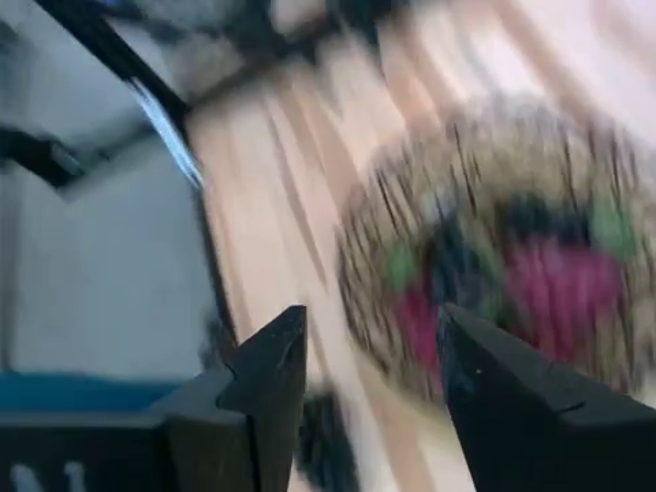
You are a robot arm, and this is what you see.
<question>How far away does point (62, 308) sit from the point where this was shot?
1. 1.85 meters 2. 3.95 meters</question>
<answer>1.</answer>
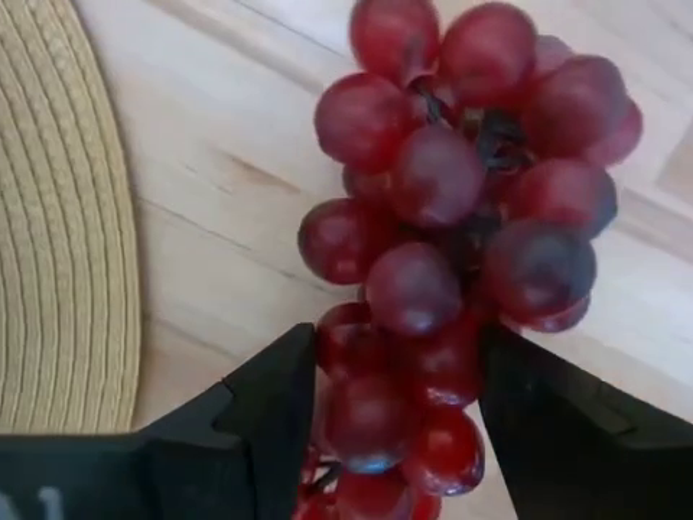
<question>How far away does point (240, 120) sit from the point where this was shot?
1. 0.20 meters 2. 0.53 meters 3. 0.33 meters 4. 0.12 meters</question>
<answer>4.</answer>
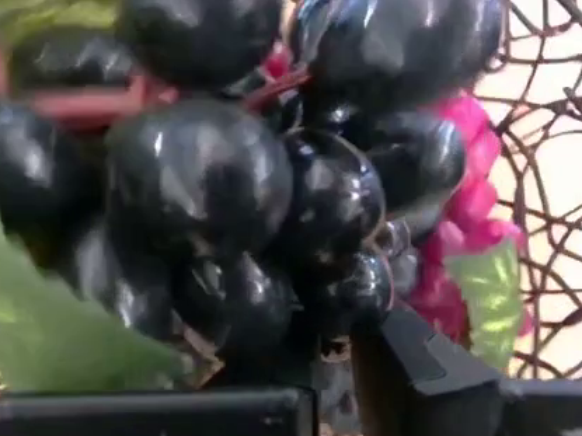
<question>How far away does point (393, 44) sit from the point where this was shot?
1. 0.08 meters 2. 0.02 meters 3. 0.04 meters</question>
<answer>1.</answer>
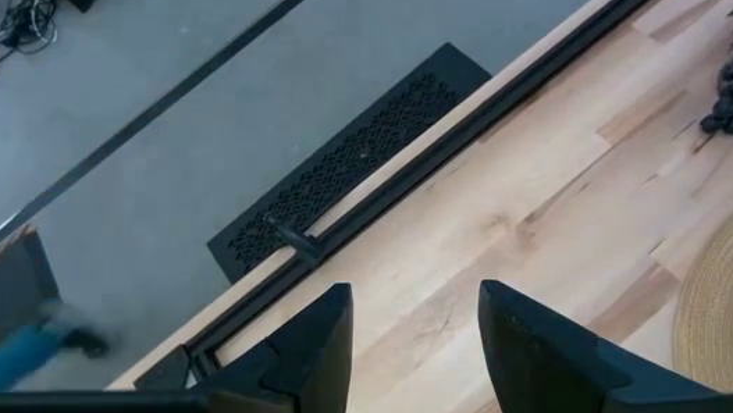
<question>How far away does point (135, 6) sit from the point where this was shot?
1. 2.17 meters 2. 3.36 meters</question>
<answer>1.</answer>
